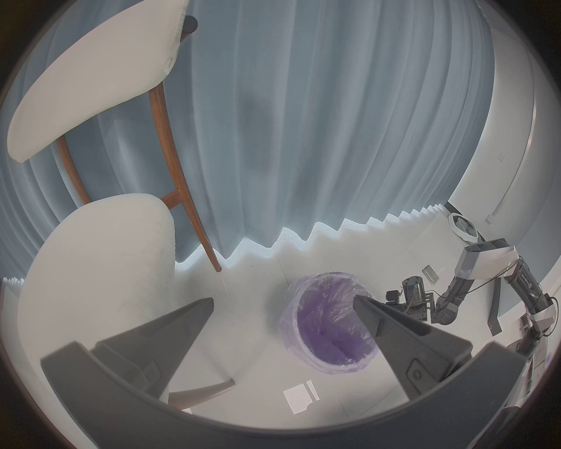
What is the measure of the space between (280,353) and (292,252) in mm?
434

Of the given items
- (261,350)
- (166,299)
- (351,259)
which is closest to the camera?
(166,299)

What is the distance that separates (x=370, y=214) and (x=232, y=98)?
0.905 m

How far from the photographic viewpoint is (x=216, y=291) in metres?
0.538

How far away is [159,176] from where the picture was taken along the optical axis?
34.1 centimetres

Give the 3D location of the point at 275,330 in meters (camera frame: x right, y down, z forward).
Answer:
(-0.015, 0.365, 0.459)

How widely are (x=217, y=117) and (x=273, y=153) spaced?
169 mm

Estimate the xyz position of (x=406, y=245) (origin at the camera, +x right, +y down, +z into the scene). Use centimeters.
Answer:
(82.7, 13.5, 81.2)

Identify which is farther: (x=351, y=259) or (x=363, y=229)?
(x=363, y=229)

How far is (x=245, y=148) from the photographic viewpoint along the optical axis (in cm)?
41.1

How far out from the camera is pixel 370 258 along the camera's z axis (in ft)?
2.378

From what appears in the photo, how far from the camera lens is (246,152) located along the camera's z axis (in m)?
0.418

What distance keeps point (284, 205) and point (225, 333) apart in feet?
1.763

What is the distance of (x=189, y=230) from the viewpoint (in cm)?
54.3

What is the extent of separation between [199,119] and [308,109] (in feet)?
1.070

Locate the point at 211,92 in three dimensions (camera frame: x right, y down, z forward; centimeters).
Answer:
(-15.2, -29.4, 25.0)

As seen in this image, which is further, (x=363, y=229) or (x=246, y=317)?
(x=363, y=229)

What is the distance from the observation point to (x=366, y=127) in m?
0.458

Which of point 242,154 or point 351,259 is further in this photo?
point 351,259

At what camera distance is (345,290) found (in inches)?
14.60

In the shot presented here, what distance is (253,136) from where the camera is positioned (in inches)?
14.73

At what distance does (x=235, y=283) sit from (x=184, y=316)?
22.05 inches

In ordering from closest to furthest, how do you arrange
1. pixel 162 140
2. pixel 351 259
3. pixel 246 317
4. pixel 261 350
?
pixel 162 140
pixel 261 350
pixel 246 317
pixel 351 259
